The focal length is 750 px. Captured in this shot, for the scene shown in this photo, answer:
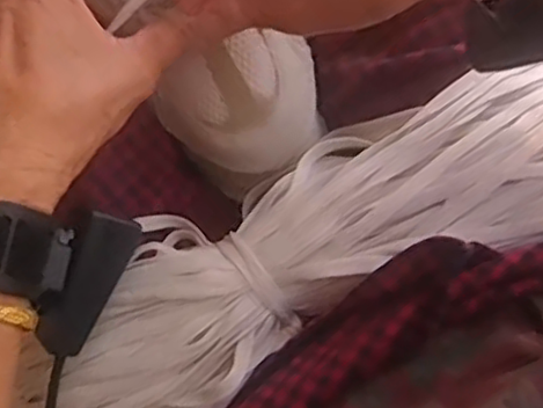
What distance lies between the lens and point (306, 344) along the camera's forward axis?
35.6 cm

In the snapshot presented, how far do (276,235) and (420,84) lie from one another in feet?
0.381

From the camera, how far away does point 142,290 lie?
37.3 cm

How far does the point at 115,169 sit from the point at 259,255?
0.338ft

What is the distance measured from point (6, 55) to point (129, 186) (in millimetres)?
116

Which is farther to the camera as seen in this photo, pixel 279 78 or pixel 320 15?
pixel 279 78

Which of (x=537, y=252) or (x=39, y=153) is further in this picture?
(x=537, y=252)

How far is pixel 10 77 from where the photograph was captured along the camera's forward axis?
317mm

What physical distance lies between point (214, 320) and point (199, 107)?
0.390 ft

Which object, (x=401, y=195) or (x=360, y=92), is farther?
(x=360, y=92)

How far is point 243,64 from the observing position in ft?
1.320

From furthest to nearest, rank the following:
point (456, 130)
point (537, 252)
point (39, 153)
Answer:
point (456, 130)
point (537, 252)
point (39, 153)

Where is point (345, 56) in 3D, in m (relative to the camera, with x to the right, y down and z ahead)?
(0.041, -0.081, 0.420)

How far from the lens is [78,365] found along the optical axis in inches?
14.38

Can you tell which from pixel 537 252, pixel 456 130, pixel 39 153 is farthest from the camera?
pixel 456 130

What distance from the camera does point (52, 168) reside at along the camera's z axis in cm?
31.6

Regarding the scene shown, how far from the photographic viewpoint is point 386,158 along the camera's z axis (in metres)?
0.384

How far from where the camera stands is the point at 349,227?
37.2 centimetres

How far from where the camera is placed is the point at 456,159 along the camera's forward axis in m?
0.378

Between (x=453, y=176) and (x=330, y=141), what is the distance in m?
0.070

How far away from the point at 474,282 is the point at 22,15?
23.1 centimetres

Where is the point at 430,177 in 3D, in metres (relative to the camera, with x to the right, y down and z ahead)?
(0.079, -0.013, 0.376)

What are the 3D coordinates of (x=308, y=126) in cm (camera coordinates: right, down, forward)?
(2.1, -4.3, 42.6)
